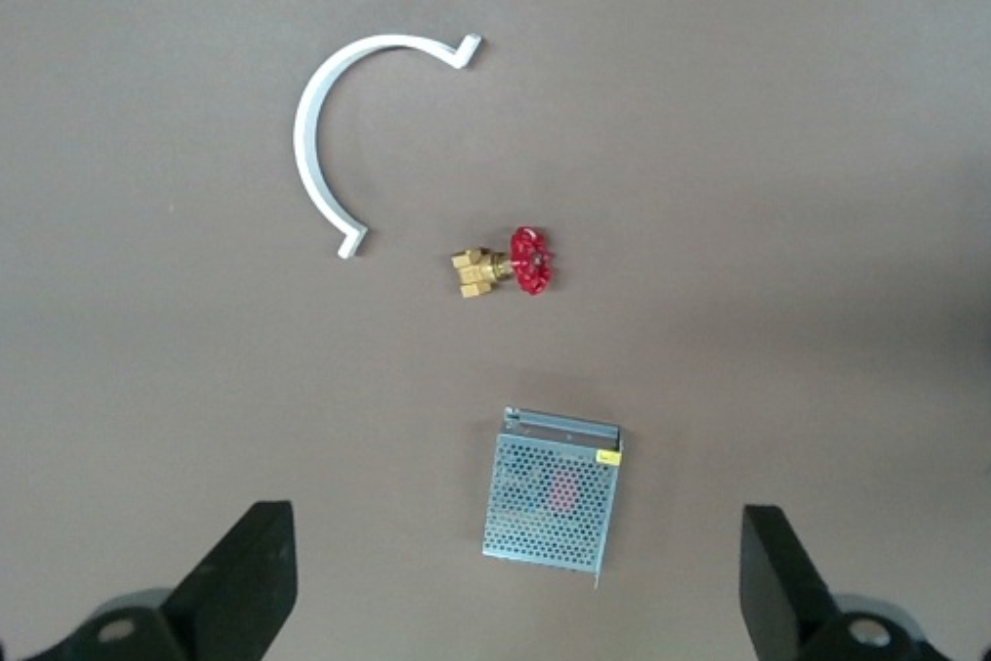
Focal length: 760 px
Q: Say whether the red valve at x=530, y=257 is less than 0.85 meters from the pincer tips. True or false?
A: True
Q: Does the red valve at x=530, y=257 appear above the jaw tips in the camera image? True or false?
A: True
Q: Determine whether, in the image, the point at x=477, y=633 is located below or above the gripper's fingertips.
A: Below
